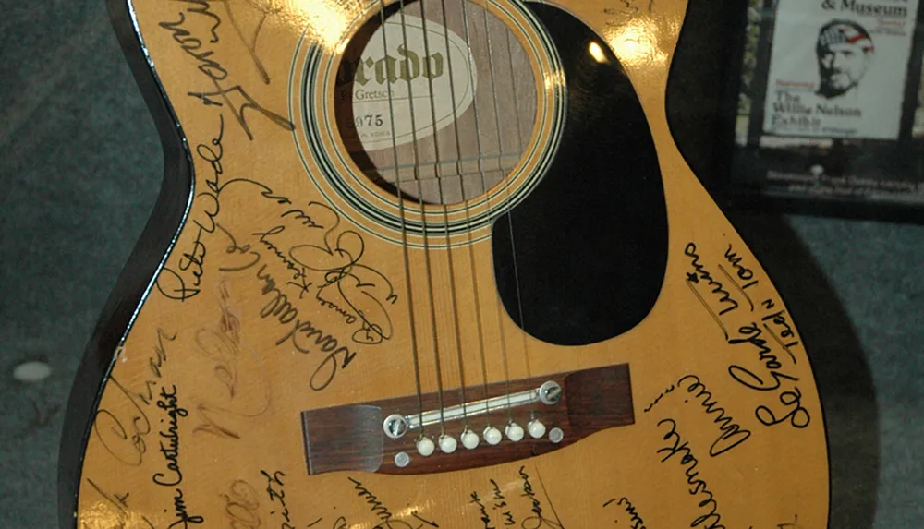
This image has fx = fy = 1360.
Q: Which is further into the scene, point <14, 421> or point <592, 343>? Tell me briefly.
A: The more distant is point <14, 421>.
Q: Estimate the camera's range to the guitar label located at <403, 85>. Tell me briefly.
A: It's roughly 72.2 cm from the lens.
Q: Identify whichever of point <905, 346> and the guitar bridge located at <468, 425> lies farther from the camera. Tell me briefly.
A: Point <905, 346> is the more distant one.
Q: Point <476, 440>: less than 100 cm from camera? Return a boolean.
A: True
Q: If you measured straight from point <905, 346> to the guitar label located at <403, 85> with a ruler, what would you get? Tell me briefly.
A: Somewhere around 43.3 cm.
